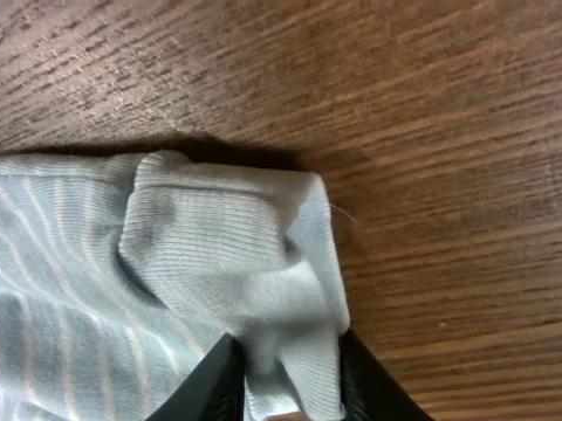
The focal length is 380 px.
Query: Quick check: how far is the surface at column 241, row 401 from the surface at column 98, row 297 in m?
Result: ~0.045 m
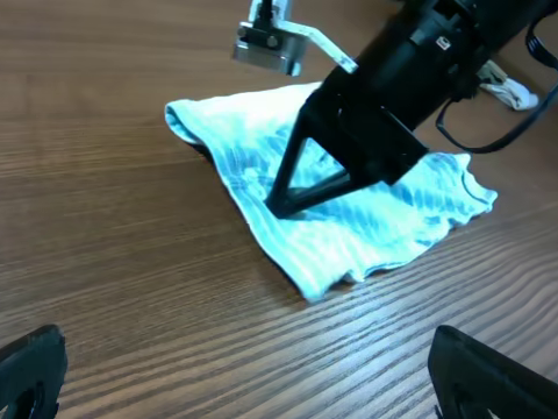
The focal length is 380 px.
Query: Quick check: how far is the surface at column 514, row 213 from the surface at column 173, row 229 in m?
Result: ~0.373 m
